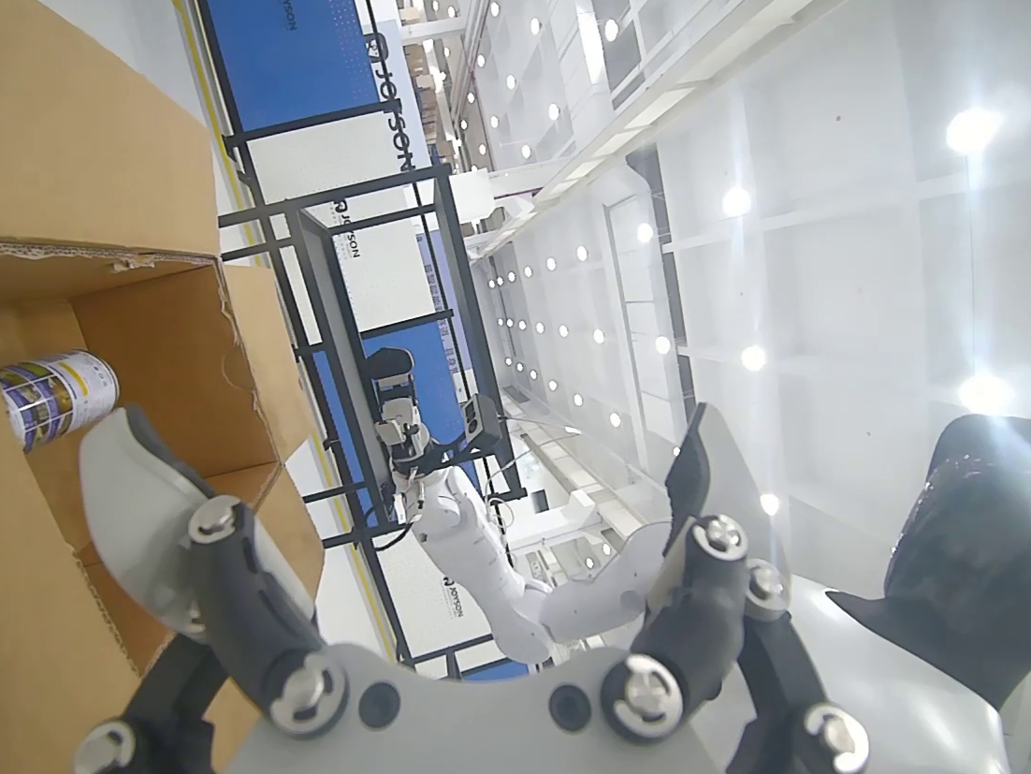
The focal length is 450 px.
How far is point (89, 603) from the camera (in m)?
0.193
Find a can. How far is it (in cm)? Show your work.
Pixel: (55, 398)
Edge pixels: (44, 358), (76, 429)
Span in pixels = √((76 − 44)² + (429 − 358)²) = 78 px
Real span ≈ 5.8 cm
Depth = focal length × real span ÷ span in pixels = 450 × 5.8 ÷ 78 = 33.5 cm
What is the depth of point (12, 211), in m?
0.194
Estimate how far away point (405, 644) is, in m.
3.312
